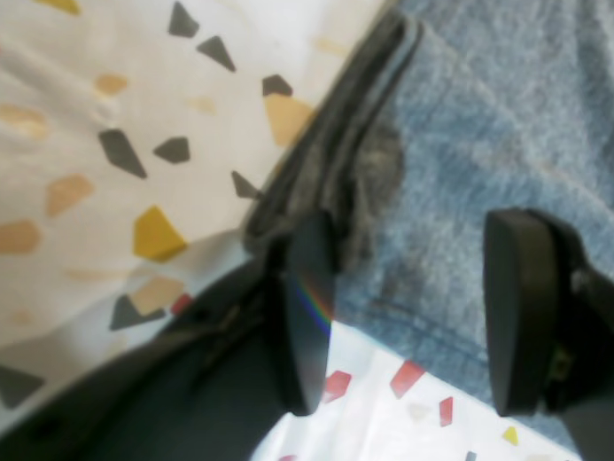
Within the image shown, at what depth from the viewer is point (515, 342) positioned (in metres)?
0.081

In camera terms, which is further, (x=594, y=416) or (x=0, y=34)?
(x=0, y=34)

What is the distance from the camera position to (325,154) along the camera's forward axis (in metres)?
0.143

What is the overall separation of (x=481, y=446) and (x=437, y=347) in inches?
1.62

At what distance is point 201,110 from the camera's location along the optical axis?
137 mm

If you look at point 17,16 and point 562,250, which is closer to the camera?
point 562,250

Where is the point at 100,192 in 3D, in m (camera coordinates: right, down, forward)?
(-0.047, -0.008, 0.130)

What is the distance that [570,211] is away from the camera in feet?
0.512

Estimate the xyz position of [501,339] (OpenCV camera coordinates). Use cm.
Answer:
(3.9, 2.2, 9.0)

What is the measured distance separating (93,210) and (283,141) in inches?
1.94

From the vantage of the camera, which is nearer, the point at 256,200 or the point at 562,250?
the point at 562,250

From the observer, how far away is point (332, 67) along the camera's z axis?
147mm

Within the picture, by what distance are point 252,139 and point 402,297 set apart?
0.062 metres

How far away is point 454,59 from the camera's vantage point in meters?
0.154

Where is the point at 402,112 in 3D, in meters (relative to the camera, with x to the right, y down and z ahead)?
(0.030, -0.036, 0.148)

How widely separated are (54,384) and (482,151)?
133 mm

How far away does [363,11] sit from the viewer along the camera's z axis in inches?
5.95

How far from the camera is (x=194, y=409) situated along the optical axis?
0.250 ft

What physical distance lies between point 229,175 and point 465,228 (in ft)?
0.239

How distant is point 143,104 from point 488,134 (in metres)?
0.101

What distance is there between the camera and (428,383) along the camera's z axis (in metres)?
0.147
